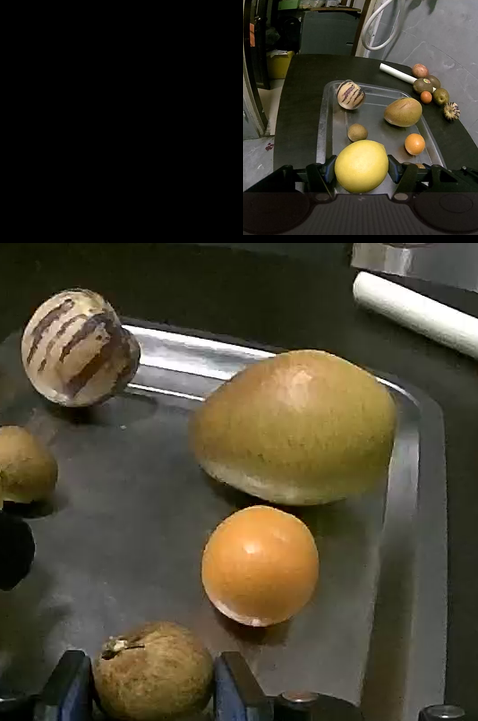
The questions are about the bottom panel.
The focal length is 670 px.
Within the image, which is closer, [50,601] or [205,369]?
[50,601]

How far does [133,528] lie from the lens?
22.4cm

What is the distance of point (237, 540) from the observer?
0.593 ft

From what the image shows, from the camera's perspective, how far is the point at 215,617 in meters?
0.196

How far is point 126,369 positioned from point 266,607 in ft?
0.426

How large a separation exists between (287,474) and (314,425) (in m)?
0.018

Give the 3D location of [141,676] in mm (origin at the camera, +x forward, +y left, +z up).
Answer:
(134, 20, -40)

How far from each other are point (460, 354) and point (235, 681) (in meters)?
0.317

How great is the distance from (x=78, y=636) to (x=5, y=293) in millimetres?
279

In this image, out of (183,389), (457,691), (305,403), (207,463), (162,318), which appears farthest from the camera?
(162,318)

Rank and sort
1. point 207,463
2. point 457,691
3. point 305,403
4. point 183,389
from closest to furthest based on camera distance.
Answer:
1. point 457,691
2. point 305,403
3. point 207,463
4. point 183,389

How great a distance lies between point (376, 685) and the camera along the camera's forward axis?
0.578 feet

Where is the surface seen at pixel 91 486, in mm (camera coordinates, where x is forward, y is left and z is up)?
(240, 53, -2)

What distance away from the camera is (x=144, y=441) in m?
0.266

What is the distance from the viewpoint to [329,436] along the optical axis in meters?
0.212

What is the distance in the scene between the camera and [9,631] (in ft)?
0.593

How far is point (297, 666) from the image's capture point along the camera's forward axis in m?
0.184

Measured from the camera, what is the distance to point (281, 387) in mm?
216

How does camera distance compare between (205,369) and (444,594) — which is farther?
(205,369)

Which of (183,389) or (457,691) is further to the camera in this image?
(183,389)

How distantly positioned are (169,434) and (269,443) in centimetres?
6.9

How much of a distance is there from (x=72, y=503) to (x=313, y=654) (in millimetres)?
100

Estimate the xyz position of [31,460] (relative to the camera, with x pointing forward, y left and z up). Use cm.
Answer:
(21.4, 6.8, 0.7)
